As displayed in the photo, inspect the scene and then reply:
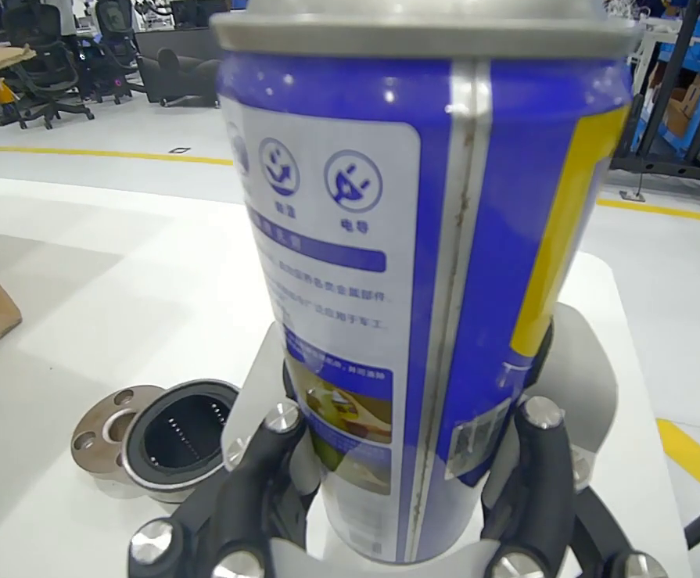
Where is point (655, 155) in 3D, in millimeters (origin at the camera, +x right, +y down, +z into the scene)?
(1663, -755, 1881)

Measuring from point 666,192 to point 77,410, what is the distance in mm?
2628

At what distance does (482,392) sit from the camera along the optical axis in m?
0.072

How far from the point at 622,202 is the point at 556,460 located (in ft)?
7.454

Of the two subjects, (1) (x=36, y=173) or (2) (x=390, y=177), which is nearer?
(2) (x=390, y=177)

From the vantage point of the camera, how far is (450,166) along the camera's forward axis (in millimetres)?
51

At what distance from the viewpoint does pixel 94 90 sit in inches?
171.29

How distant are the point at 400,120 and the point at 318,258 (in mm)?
24

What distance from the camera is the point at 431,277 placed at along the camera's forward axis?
0.193 ft

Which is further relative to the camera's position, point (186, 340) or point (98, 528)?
point (186, 340)

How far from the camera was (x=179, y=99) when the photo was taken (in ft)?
13.623

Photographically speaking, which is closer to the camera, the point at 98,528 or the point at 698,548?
the point at 98,528

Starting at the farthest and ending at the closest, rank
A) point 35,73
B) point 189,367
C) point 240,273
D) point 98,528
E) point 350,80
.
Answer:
point 35,73 > point 240,273 > point 189,367 > point 98,528 > point 350,80

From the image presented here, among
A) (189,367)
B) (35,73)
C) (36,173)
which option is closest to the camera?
(189,367)

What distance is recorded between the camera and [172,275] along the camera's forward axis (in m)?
0.369

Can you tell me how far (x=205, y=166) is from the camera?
2.544 meters

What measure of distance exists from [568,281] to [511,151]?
12.76 inches

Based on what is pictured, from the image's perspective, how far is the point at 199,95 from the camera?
13.364ft

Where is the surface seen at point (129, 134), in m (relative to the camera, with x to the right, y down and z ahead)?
(-1.814, -1.263, 3.304)

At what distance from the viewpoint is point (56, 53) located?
3897 mm

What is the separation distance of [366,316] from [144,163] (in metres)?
3.079

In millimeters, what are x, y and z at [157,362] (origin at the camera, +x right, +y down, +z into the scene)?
(-142, 54, 283)

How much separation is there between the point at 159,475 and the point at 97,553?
0.285 feet
